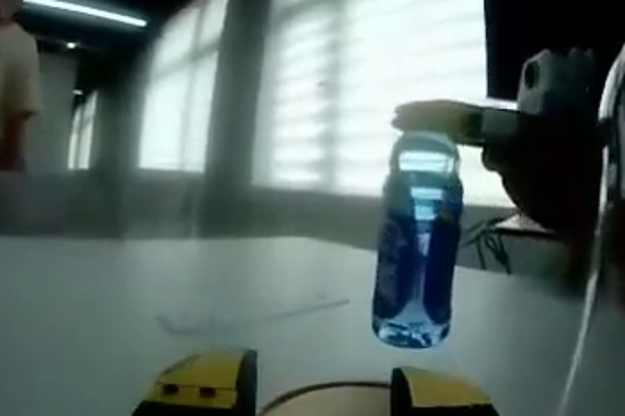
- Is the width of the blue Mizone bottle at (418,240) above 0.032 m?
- yes
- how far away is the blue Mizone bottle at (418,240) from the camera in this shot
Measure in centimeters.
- approx. 29 cm
